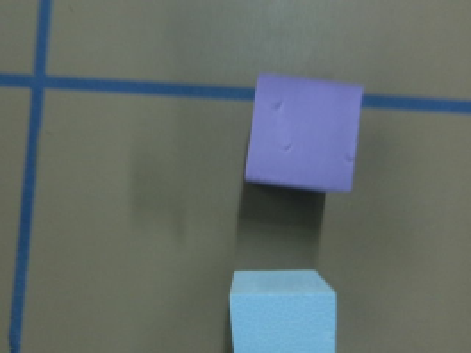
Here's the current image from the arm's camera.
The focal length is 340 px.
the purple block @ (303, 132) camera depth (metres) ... 0.21
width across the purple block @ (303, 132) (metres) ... 0.07
